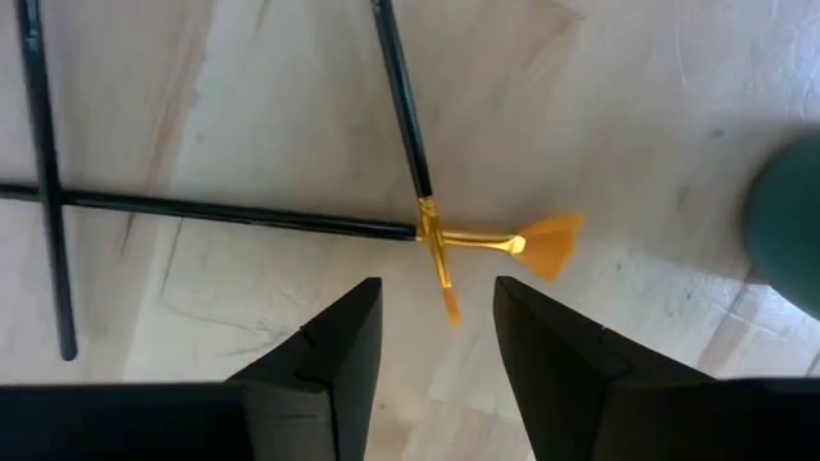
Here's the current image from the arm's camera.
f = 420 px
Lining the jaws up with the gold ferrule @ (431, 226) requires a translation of 4 millimeters to the left and 14 millimeters up.
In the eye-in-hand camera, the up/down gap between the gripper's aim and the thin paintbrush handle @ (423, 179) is 27 millimeters up.
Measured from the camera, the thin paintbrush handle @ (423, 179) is 116 millimeters away.
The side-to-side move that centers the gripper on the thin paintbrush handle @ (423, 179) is 6 millimeters to the left.
